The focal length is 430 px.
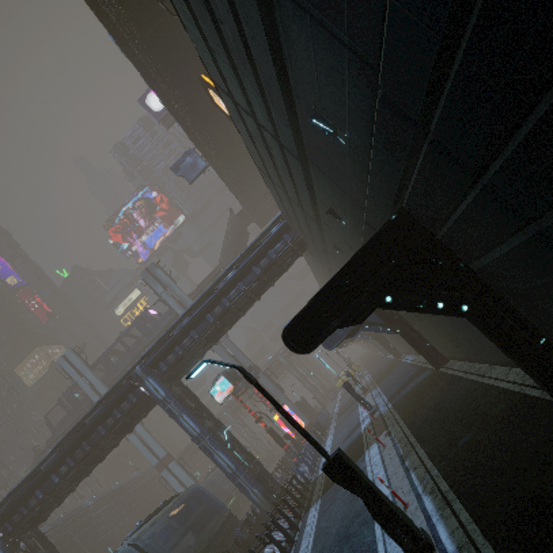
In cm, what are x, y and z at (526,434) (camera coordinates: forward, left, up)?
(802, -502, -316)

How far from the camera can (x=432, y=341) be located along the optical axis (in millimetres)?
20262

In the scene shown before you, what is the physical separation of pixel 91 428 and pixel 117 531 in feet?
118

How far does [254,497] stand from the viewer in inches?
954

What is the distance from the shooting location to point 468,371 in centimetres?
1518

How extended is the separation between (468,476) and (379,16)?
8.55 metres

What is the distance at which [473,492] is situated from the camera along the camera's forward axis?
7912 mm

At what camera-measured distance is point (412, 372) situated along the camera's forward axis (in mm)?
24981

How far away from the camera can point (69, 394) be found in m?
53.3

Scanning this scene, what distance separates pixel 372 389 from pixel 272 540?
834 inches

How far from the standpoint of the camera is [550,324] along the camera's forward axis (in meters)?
7.75

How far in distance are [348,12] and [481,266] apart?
4727 mm

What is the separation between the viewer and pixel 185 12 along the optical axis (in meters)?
10.4

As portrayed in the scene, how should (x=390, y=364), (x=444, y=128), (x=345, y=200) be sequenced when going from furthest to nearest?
(x=390, y=364)
(x=345, y=200)
(x=444, y=128)

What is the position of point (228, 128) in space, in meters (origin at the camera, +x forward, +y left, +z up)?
(37.30, 3.64, 11.90)

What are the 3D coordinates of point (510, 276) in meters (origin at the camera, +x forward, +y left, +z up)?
(7.08, -4.00, -0.01)

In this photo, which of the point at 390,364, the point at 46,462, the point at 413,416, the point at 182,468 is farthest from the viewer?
the point at 182,468

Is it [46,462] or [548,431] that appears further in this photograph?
[46,462]

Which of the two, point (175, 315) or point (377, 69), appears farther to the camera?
point (175, 315)

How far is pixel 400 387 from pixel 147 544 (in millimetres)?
15124

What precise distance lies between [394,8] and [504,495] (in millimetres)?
7480

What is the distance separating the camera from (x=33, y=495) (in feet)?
88.2
